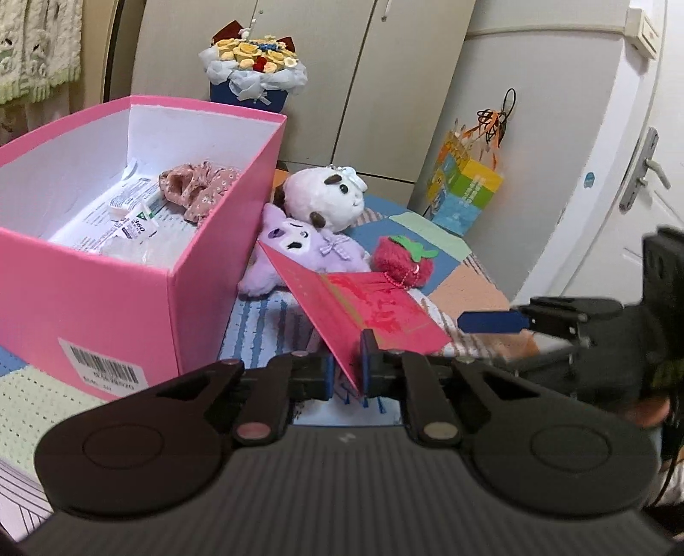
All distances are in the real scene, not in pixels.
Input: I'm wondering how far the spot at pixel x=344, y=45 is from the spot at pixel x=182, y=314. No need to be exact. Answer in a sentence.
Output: The distance from the spot at pixel x=182, y=314 to the spot at pixel x=344, y=45 is 100cm.
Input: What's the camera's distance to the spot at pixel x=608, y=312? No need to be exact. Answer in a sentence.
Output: Looking through the camera, the spot at pixel x=608, y=312 is about 17cm away.
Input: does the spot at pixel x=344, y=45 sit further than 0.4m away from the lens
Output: yes
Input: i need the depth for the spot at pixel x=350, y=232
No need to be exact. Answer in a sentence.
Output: The spot at pixel x=350, y=232 lies at roughly 37cm from the camera.
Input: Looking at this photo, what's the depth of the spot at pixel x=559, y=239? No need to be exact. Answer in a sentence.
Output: Looking through the camera, the spot at pixel x=559, y=239 is about 58cm away.
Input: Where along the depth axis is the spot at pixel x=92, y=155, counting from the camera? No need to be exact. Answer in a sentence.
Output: Measured from the camera, the spot at pixel x=92, y=155 is 24cm away.
